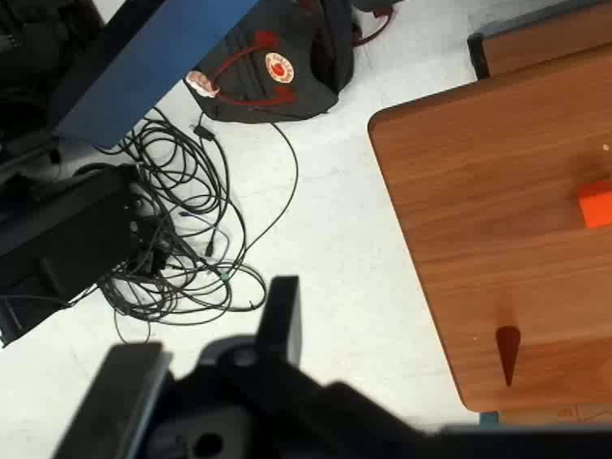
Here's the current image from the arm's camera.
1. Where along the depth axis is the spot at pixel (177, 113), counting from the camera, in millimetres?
1418
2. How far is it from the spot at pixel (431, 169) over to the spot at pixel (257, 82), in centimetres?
69.9
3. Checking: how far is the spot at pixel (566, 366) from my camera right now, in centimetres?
59.3
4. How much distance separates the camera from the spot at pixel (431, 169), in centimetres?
54.8
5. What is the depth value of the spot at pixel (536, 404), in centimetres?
62.8
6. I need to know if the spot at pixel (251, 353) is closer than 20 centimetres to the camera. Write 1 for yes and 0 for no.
1
